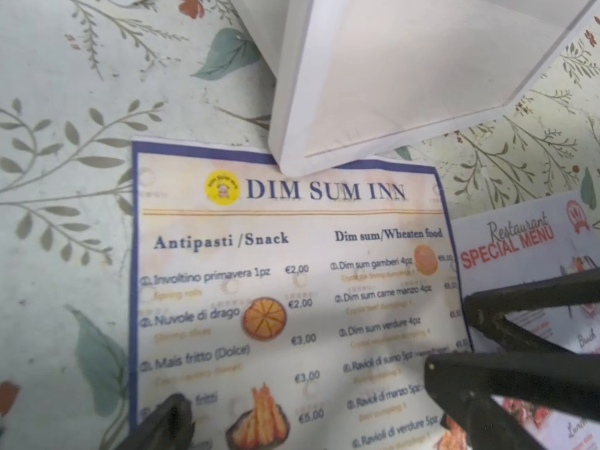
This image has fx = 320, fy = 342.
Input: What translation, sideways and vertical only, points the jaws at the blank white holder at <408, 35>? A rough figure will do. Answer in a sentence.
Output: Move 0.03 m to the right and 0.09 m up.
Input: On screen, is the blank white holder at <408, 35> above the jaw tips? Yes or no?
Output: Yes.
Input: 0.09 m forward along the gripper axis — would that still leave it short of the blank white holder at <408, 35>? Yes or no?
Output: No
